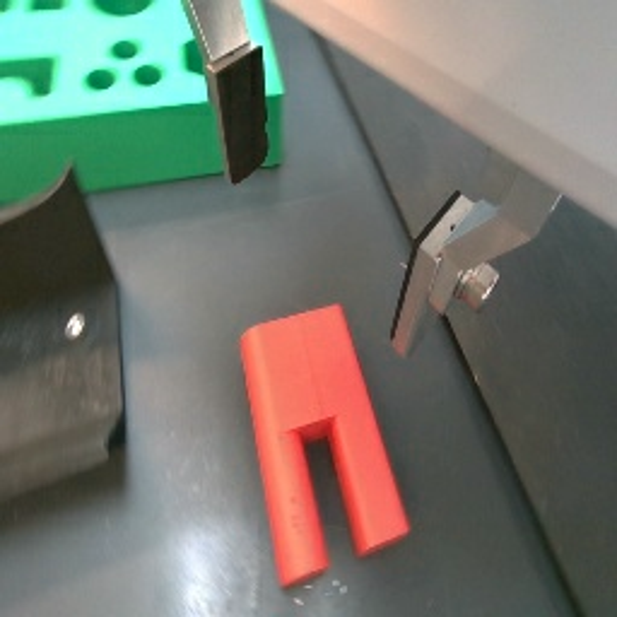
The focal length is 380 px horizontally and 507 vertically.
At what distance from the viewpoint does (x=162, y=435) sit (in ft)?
0.685

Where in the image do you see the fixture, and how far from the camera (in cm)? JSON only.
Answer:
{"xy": [49, 338], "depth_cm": 22.0}

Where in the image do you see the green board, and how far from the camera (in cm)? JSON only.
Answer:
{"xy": [121, 87], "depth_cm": 25.7}

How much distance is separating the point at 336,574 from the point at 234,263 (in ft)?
0.520

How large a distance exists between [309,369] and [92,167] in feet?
0.639

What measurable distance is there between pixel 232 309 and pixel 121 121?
123 mm

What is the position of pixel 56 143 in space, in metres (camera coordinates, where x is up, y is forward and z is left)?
(0.083, 0.251, 0.165)

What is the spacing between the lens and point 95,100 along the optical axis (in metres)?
0.250

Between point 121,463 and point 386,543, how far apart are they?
14.1 centimetres

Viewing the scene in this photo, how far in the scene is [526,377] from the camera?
0.691 ft

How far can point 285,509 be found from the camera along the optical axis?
0.576 ft

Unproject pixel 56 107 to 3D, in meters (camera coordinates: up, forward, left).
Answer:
(0.099, 0.244, 0.160)

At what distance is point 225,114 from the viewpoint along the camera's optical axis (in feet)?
0.490

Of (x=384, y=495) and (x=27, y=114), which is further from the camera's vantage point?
(x=27, y=114)

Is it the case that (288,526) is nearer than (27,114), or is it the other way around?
(288,526)

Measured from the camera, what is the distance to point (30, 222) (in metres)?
0.195

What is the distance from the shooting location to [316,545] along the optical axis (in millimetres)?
171

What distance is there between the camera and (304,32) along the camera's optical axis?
15.84 inches

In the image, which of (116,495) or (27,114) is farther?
(27,114)
